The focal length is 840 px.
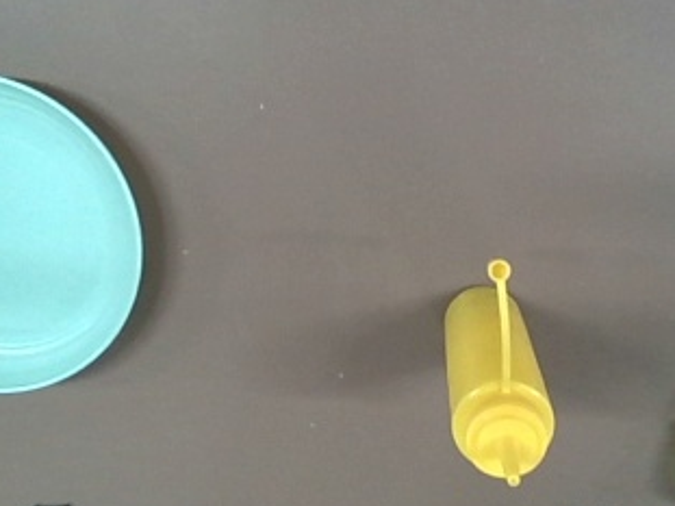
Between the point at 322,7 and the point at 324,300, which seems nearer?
the point at 322,7

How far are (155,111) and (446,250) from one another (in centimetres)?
19.2

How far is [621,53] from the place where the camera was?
1.529ft

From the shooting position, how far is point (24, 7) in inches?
19.32

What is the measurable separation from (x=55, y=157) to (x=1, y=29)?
8.0 cm

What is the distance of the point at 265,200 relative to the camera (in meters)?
0.511

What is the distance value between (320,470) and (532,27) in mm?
312

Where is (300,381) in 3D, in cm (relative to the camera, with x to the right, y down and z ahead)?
(-2.3, 8.2, 54.4)

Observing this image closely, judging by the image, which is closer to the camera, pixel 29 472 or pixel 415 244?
pixel 415 244

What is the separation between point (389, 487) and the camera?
1.841 feet

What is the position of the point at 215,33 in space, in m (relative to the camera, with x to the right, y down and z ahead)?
(-0.070, -0.127, 0.484)

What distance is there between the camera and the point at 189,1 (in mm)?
480

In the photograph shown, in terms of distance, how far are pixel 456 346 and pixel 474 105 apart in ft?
0.460

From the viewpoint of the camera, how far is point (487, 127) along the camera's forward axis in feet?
1.593

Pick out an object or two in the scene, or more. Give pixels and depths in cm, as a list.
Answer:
- yellow mustard bottle (500,396): 38.1 cm

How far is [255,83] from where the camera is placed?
0.490 metres

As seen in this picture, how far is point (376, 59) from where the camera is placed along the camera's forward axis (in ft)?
1.575
